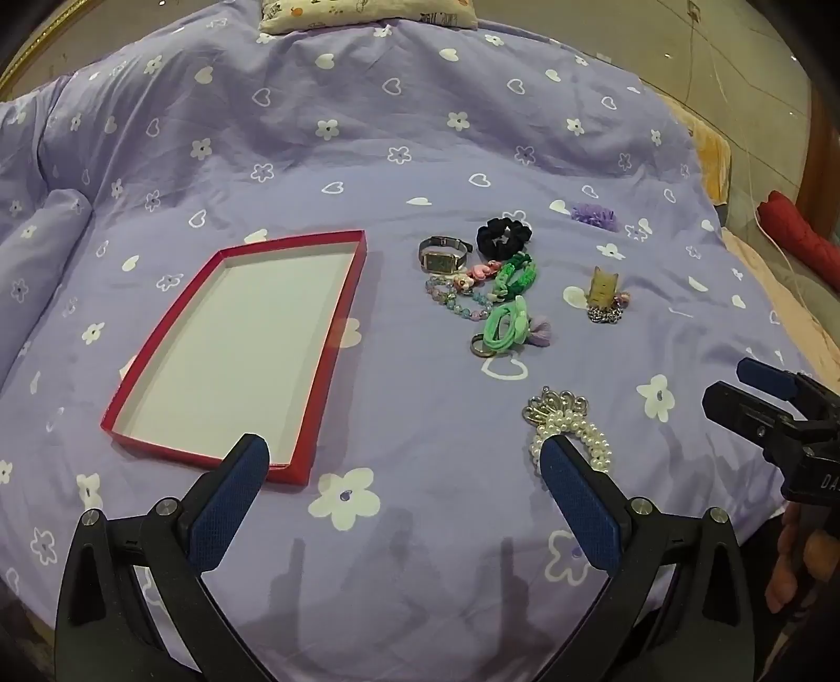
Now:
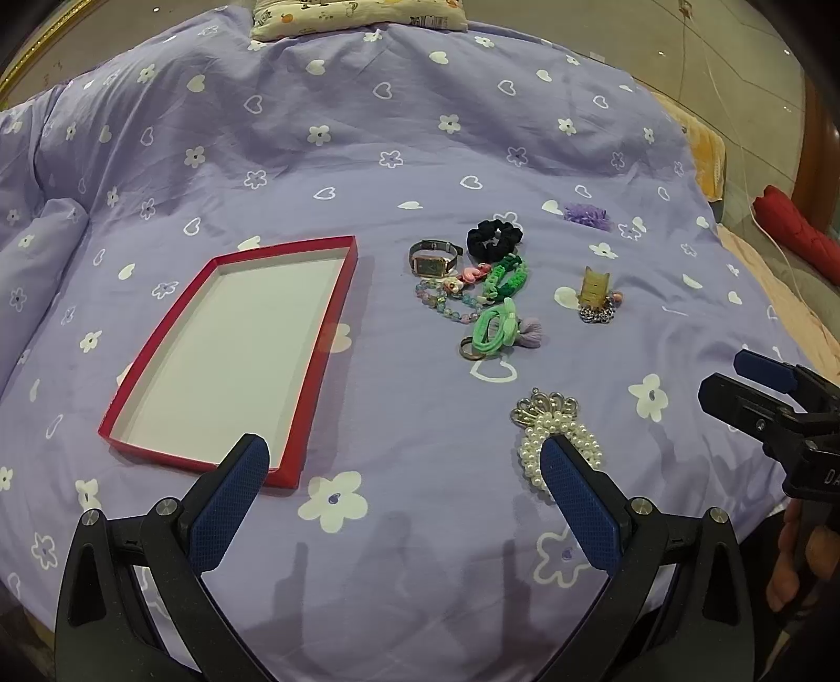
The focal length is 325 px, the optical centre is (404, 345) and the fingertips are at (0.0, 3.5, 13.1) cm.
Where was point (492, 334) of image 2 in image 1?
[503, 331]
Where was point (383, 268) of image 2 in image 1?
[392, 264]
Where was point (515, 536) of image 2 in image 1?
[522, 534]
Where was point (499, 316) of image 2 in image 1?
[509, 313]
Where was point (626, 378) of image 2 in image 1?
[634, 378]
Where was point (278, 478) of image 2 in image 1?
[288, 475]
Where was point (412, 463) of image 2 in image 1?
[423, 459]
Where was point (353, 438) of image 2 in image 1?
[362, 434]
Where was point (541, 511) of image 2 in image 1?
[553, 508]
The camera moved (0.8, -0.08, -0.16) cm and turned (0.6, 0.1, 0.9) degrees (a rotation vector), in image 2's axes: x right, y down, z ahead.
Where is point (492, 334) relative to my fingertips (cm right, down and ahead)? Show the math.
In image 1: (503, 331)
Lens distortion: small
With the camera's turn undone = (503, 331) rotated by (-0.6, -0.1, -0.9) degrees = (502, 333)
Disparity in x = 502 - 492 = 10 px
Pixels from centre = 502 - 404 = 98 px
Depth = (focal length * move right - pixels from centre * move ahead) / disparity = (325 * 0.8 - 98 * (-0.16)) / 10 = (260 - (-15.68)) / 10 = 275.68 / 10 = 27.6 cm
Right of the camera: about 7.7 cm
Down from the camera: about -0.9 cm
From the fingertips = (right, down, depth) - fingertips = (7.7, -0.9, 27.6) - (0.0, 3.5, 13.1) = (7.7, -4.4, 14.5) cm
Would the fingertips close on that exact spot? no
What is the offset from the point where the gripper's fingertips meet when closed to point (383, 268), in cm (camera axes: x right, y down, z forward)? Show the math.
In image 1: (392, 264)
Lens distortion: small
With the camera's turn undone = (392, 264) rotated by (-0.6, -0.1, -0.9) degrees = (390, 268)
Disparity in x = 390 - 383 = 7 px, too small to triangulate
Depth: about 36.1 cm
Right of the camera = (x - centre x) * depth / focal length = (383 - 404) * 36.1 / 325 = -2.3 cm
Down from the camera = (y - centre y) * depth / focal length = (268 - 345) * 36.1 / 325 = -8.6 cm
From the fingertips = (right, down, depth) - fingertips = (-2.3, -8.6, 36.1) - (0.0, 3.5, 13.1) = (-2.3, -12.1, 23.0) cm
Would the fingertips close on that exact spot? no
